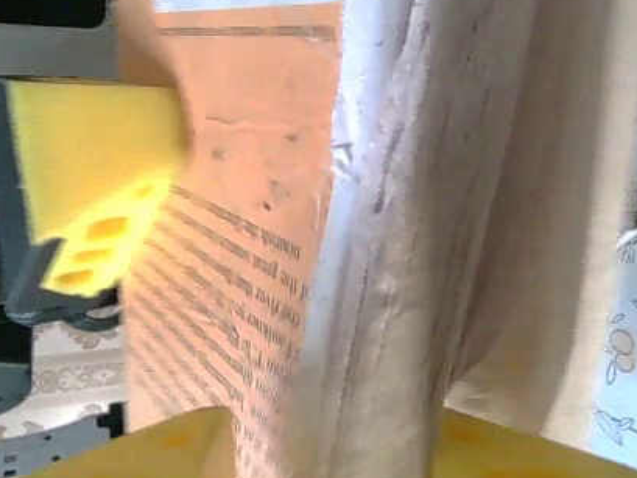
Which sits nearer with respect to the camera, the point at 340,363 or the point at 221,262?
the point at 340,363

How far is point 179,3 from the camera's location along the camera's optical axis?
10.7 cm

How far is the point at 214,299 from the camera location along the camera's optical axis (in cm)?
11.2

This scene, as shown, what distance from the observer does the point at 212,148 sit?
10.7 cm

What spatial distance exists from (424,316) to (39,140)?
86 mm

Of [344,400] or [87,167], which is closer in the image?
[344,400]

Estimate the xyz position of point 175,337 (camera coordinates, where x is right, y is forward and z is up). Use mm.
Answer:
(-30, 130, -21)

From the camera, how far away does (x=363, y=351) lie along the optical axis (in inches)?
2.71

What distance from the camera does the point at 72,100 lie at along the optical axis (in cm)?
11.5

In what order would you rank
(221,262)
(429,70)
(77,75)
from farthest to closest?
1. (77,75)
2. (221,262)
3. (429,70)

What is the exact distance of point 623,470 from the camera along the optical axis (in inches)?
2.77

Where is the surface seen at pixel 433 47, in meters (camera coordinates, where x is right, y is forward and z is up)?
(0.012, 0.062, 0.020)

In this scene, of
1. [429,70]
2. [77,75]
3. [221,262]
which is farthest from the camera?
[77,75]

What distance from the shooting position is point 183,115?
4.47 inches

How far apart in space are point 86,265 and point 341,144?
0.298 feet

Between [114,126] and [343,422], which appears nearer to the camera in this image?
[343,422]

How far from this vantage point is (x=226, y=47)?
3.86 inches

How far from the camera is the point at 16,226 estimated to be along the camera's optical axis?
0.403 ft

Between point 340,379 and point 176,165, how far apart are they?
63mm

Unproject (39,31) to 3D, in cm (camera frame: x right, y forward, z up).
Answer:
(-8.1, 17.2, 6.0)

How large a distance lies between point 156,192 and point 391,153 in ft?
0.23

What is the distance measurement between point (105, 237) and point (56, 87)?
0.107 ft
